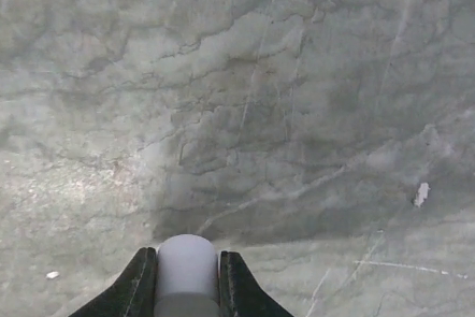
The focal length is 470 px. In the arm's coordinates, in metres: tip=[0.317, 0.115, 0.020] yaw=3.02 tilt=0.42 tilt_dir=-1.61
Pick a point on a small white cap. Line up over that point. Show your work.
Small white cap: pixel (188, 283)
Going straight down, the gripper lands at: (194, 260)
Gap right in the image: about -0.001 m
Gap up in the image: about 0.005 m, after correcting for the viewing angle (in raw pixels, the point is below the landing spot)
Image right, in the arm's axes = (cos(yaw), sin(yaw)) = (cos(3.02), sin(3.02)) = (-0.993, 0.121)
Image up, in the arm's axes = (-sin(yaw), cos(yaw)) = (-0.121, -0.993)
Move = gap right * image right + gap up * image up = -0.001 * (-0.993, 0.121) + 0.005 * (-0.121, -0.993) = (0.000, -0.005) m
Target = tip + move = (0.317, 0.115) + (0.000, -0.005) = (0.317, 0.110) m
Length of the move = sqrt(0.000^2 + (-0.005)^2) = 0.005 m
Lined up to begin with (within 0.02 m)? 0.005 < 0.02, so yes
